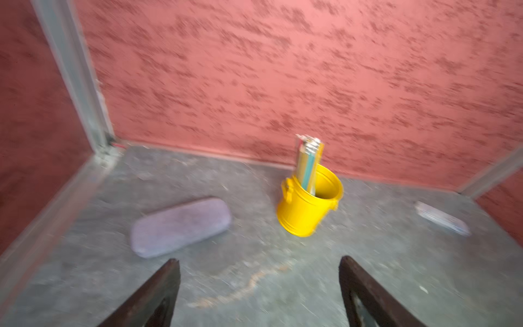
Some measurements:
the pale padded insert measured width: 6.3 centimeters.
